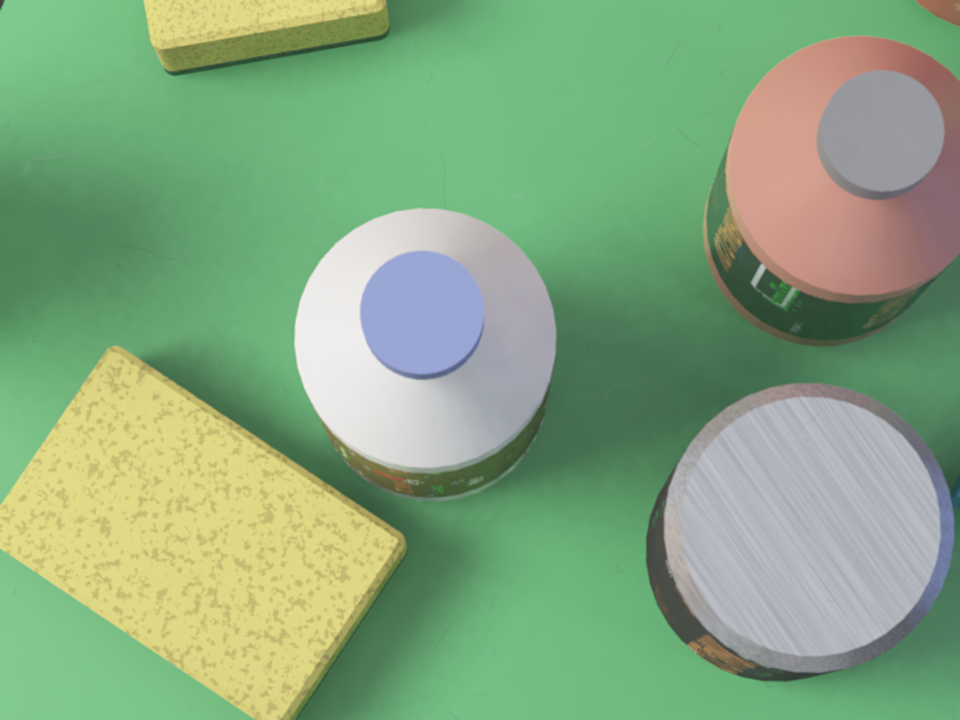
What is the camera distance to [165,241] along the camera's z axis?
0.970 metres

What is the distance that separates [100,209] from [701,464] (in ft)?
0.711

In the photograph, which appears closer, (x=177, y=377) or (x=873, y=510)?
(x=873, y=510)

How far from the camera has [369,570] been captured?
924 millimetres

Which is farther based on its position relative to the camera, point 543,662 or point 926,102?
point 543,662

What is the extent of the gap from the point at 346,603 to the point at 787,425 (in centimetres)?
14.4

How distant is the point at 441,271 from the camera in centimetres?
80.5

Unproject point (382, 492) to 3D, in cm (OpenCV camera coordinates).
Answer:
(-2.8, 3.8, 96.1)

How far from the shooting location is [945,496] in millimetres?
853

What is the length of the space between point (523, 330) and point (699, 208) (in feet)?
0.477

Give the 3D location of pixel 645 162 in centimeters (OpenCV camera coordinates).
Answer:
(4.8, -5.7, 97.2)

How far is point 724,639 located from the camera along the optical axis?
33.42 inches

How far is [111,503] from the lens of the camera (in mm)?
927

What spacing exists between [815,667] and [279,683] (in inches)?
6.23

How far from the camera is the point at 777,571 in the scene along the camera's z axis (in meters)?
0.848

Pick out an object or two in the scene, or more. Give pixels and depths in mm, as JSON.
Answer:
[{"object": "bottle", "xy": [838, 191], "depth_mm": 833}]

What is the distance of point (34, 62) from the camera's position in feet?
3.202
